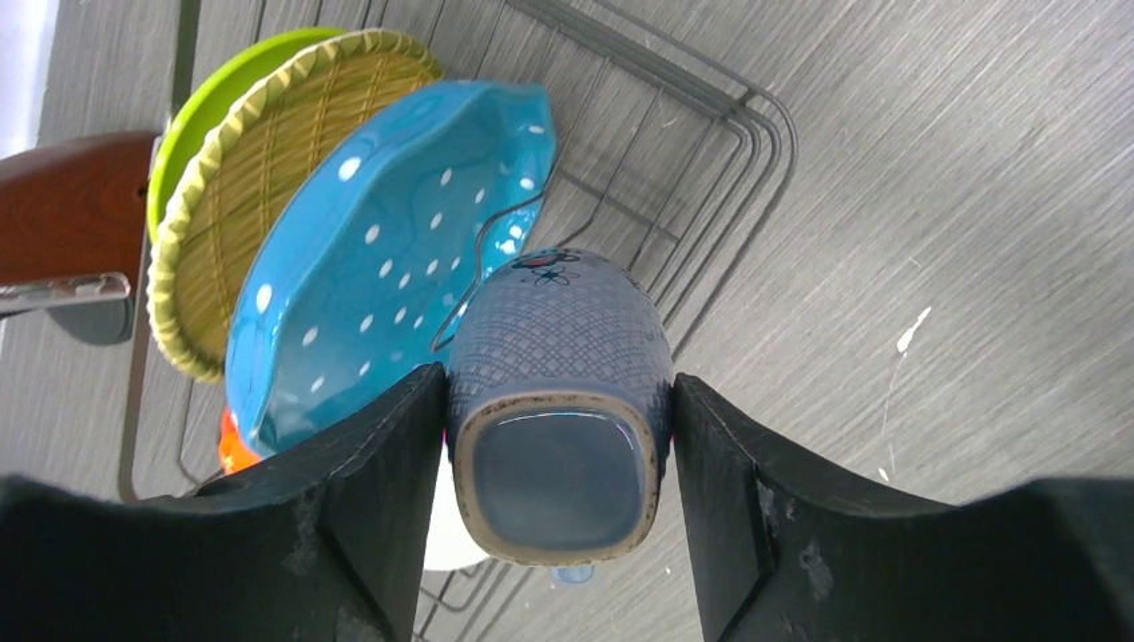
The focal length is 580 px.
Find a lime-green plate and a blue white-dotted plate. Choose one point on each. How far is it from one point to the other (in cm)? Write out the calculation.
Lime-green plate: at (257, 60), depth: about 22.5 cm
Blue white-dotted plate: at (364, 268), depth: about 22.3 cm
Difference in the image plane: about 9.3 cm
Depth difference = 22.5 - 22.3 = 0.2 cm
Total distance = sqrt(difference in the image plane^2 + depth difference^2) = sqrt(9.3^2 + 0.2^2) = 9.3 cm
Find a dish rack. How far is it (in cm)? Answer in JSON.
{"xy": [678, 141], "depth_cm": 30.2}
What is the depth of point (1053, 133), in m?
0.253
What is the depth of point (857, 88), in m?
0.269
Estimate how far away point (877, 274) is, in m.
0.295
